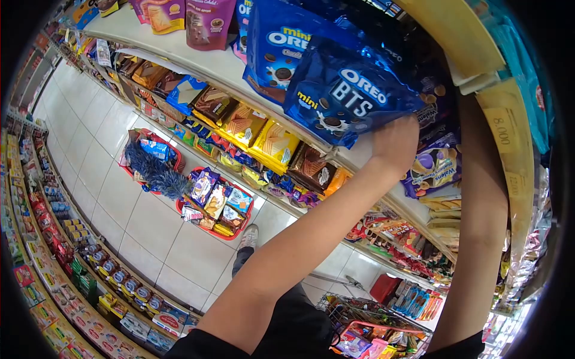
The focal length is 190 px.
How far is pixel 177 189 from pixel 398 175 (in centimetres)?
85.7

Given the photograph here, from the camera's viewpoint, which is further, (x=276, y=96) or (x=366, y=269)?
(x=366, y=269)

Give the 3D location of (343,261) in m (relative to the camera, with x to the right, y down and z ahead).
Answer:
(0.474, 0.624, 1.267)

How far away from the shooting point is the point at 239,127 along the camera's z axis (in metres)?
0.44

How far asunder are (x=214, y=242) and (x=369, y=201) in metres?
1.01

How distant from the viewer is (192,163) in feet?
3.56

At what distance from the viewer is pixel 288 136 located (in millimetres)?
414

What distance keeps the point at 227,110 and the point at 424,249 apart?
31.78 inches

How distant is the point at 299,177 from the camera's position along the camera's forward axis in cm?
39.4

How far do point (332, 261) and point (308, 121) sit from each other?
131.9 centimetres

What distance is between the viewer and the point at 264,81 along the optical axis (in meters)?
0.23

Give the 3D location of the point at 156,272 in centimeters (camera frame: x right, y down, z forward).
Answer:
(-89.7, 66.3, 97.5)

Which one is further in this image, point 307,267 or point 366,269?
point 366,269

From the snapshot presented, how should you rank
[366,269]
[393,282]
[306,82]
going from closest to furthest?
[306,82], [393,282], [366,269]

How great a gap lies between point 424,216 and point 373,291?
1.35 m

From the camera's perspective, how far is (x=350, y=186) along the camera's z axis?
0.21m

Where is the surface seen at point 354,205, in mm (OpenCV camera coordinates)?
(83, 29, 200)

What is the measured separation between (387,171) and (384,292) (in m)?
1.46

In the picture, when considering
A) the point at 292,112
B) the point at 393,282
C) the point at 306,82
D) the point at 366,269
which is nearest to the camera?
the point at 306,82

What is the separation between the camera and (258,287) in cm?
17.6

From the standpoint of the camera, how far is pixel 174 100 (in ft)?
1.33

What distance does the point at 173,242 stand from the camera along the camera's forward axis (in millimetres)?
1017

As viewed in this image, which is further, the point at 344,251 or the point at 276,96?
the point at 344,251
